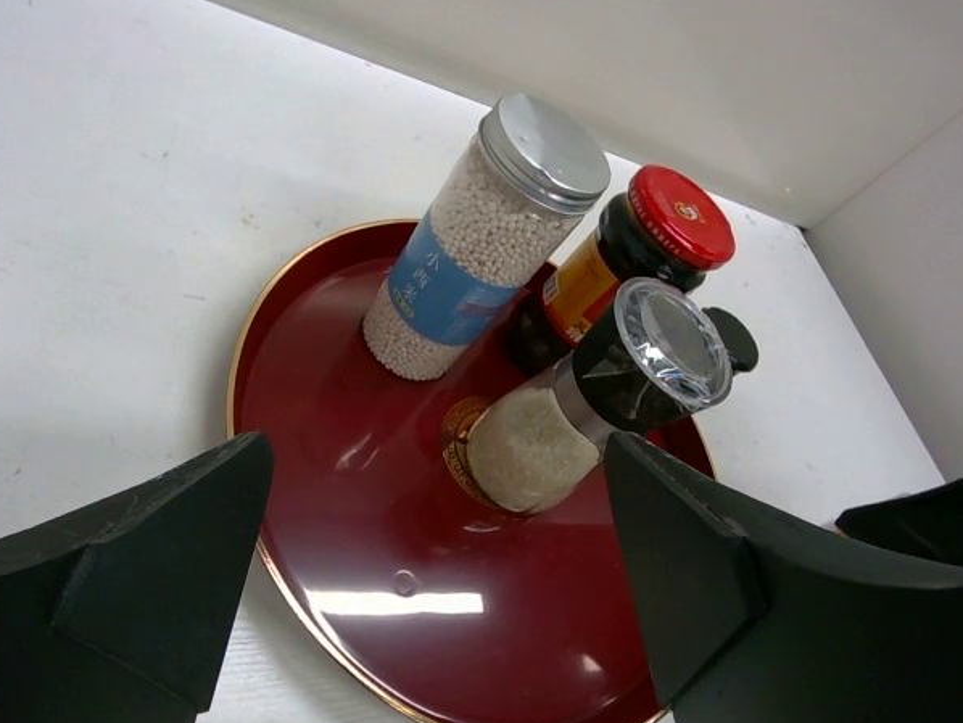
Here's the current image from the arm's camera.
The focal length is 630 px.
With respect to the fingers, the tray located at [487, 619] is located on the right.
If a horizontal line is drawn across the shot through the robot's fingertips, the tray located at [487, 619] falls below it.
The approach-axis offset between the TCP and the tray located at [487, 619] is 2 cm.
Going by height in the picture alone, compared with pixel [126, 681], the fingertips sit higher.
